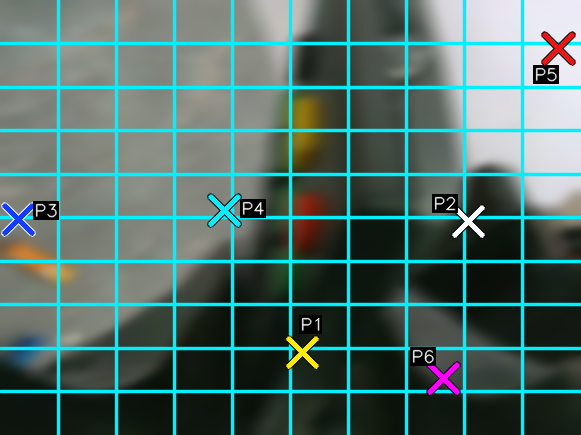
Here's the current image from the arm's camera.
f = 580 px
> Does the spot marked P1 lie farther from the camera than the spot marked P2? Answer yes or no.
no
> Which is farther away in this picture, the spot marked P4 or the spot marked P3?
the spot marked P4
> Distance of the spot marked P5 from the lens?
~26.0 inches
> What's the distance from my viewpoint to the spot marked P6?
~2.5 inches
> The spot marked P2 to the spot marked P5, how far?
~22.9 inches
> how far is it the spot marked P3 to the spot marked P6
~14.1 inches
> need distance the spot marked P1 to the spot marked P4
~18.8 inches
